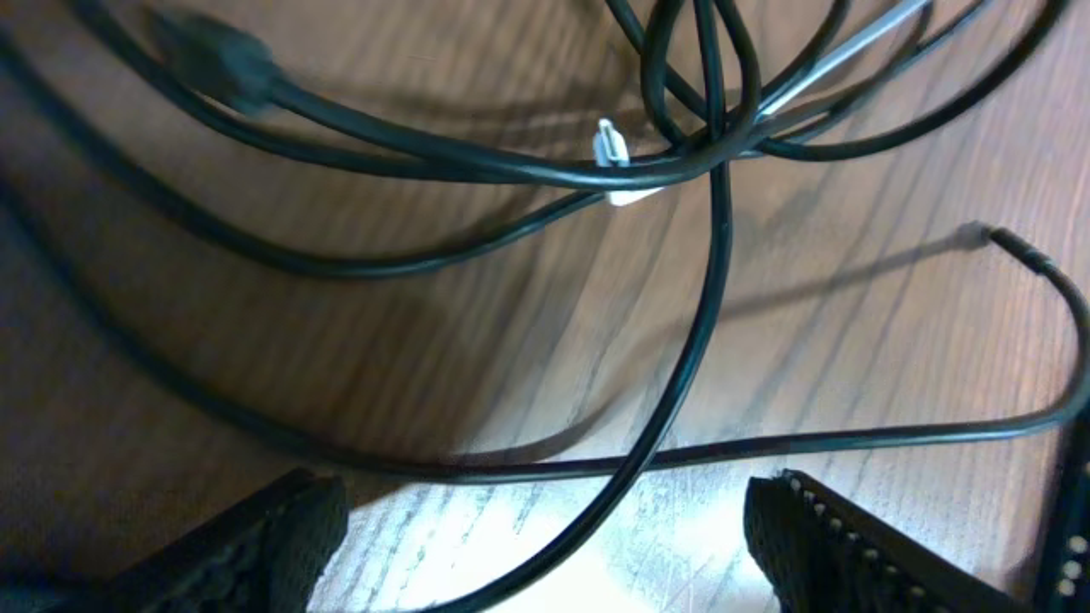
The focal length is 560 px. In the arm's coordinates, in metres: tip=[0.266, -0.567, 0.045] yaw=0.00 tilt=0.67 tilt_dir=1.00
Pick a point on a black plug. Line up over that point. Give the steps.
Black plug: pixel (217, 58)
Going straight down, the gripper lands at: (471, 457)
Gap right in the picture: about -0.060 m
Gap up in the picture: about 0.088 m
Picture right, in the arm's axes = (cos(yaw), sin(yaw)) = (cos(0.00), sin(0.00)) = (1.000, 0.000)
Picture up, in the arm's axes = (-sin(yaw), cos(yaw)) = (0.000, 1.000)
Move = gap right * picture right + gap up * picture up = -0.060 * (1.000, 0.000) + 0.088 * (0.000, 1.000) = (-0.060, 0.088) m
Target = tip + move = (0.266, -0.567) + (-0.060, 0.088) = (0.206, -0.479) m
Distance to move = sqrt((-0.060)^2 + 0.088^2) = 0.107 m
Lined up before moving (within 0.02 m)? 0.107 >= 0.02, so no
